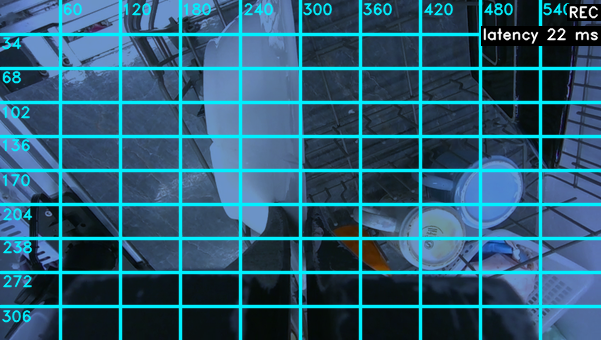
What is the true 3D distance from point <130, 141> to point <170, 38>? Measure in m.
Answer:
Approx. 0.142 metres.
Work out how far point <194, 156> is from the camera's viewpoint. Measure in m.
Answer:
Approx. 0.425 metres.
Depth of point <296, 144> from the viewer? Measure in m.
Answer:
Approx. 0.126 metres.
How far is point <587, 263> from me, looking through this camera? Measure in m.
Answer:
Approx. 0.596 metres.
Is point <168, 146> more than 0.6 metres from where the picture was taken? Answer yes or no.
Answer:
No.
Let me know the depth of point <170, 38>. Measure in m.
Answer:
Approx. 0.353 metres.
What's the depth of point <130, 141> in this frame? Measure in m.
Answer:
Approx. 0.397 metres.
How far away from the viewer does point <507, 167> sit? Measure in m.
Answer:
Approx. 0.398 metres.
